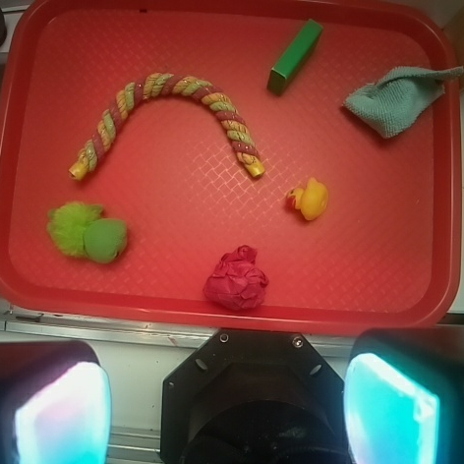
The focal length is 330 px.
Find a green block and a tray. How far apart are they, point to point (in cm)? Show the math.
Green block: pixel (296, 55), depth ≈ 27.2 cm
Tray: pixel (213, 315), depth ≈ 27.0 cm
Difference across the image ≈ 23.2 cm
Depth difference = 27.2 − 27.0 = 0.2 cm
Distance = √(difference across the image² + depth difference²) = √(23.2² + 0.2²) = 23.2 cm
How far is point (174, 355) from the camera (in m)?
0.283
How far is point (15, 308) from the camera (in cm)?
28.9
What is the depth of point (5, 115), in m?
0.284
